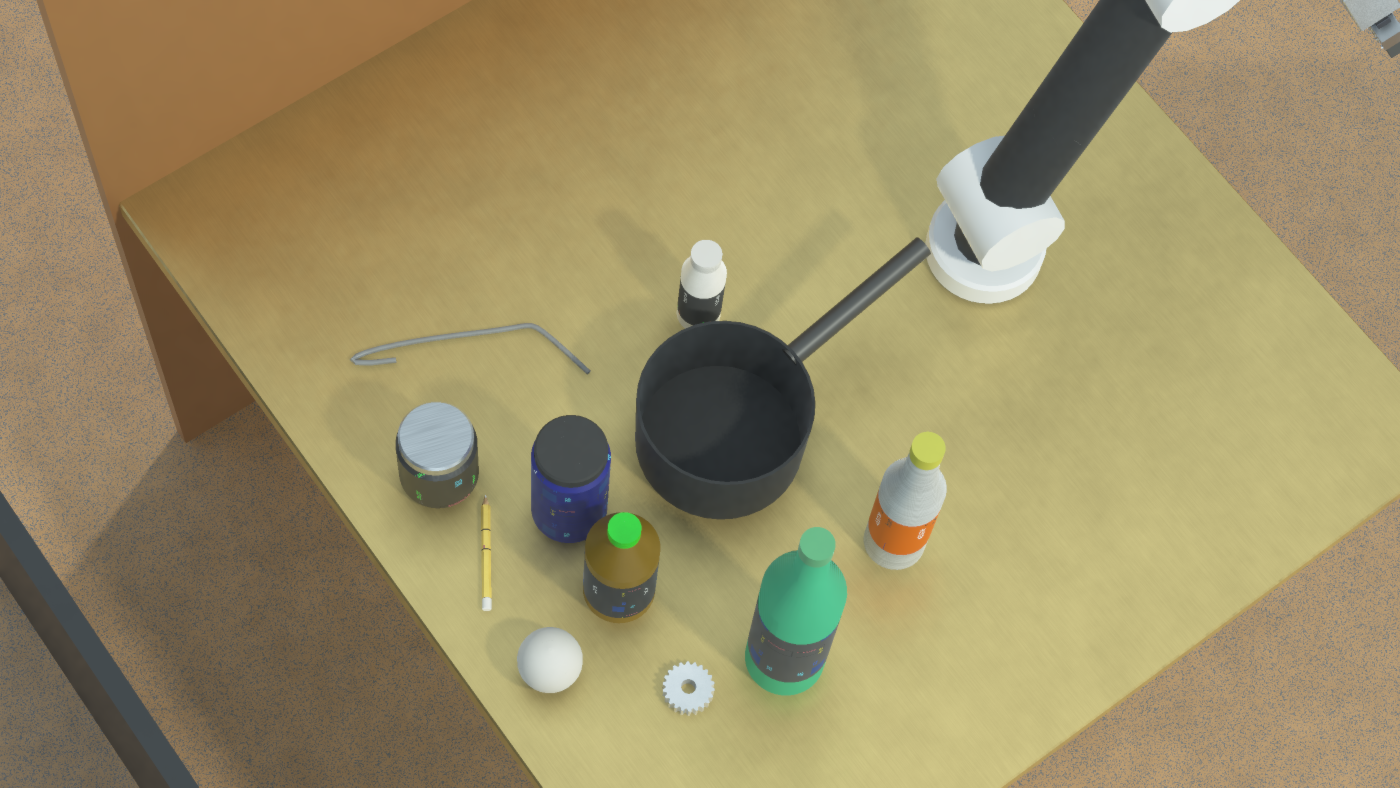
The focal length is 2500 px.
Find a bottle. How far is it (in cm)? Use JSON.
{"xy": [907, 505], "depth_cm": 227.1}
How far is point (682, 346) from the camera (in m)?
2.419
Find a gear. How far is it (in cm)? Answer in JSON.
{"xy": [692, 678], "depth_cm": 233.5}
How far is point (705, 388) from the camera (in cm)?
246.9
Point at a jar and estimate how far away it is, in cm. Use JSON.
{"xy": [437, 455], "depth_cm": 232.5}
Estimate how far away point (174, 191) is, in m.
2.527
